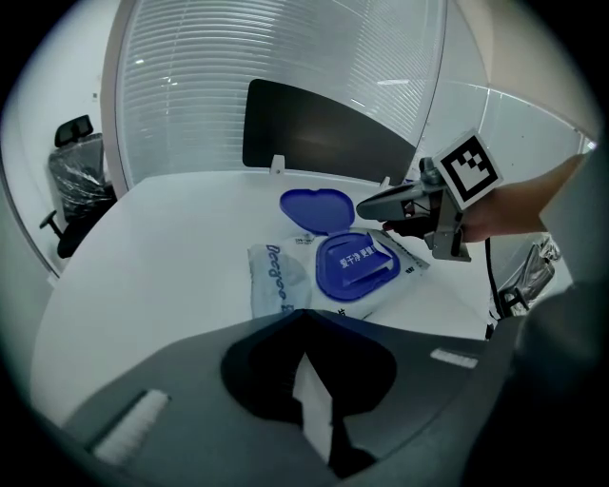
Work out how far pixel (225, 233) is from the camera's viewpoint. Reply in plain English.
Answer:
The camera's distance to pixel (225, 233) comes out to 17.1 cm.
Range to pixel (223, 218)? Reply in plain English.
Answer:
The distance from the camera to pixel (223, 218) is 19.4 cm.
I want to know how far pixel (313, 150) is from the camera. Reply in plain English.
Answer:
Seen from the camera, pixel (313, 150) lies at a depth of 40.6 cm.
Let me check the distance from pixel (274, 119) to pixel (225, 233). Reply in plain English.
Answer:
The distance separating pixel (274, 119) and pixel (225, 233) is roughly 34.0 cm.
Which sits closer to the camera, pixel (244, 132) or pixel (378, 164), in this frame? Reply in plain English.
Answer:
Out of pixel (244, 132) and pixel (378, 164), closest to the camera is pixel (244, 132).
From where this photo was taken, how far away is pixel (201, 158)? Reply in plain English.
Answer:
The range from the camera to pixel (201, 158) is 31.6 cm.
